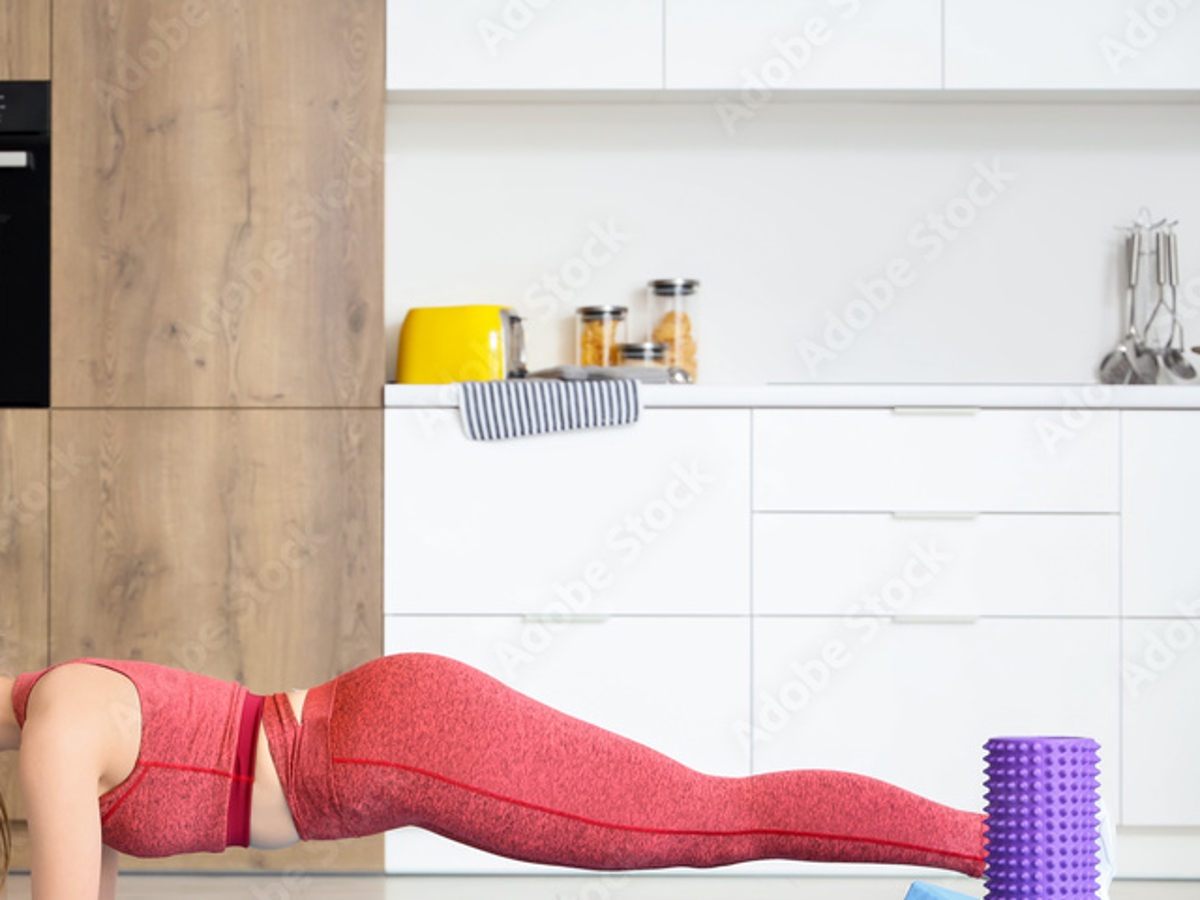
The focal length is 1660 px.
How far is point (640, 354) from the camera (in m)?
3.79
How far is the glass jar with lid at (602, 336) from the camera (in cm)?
390.2
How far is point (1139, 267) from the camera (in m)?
3.90
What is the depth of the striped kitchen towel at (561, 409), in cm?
340.6
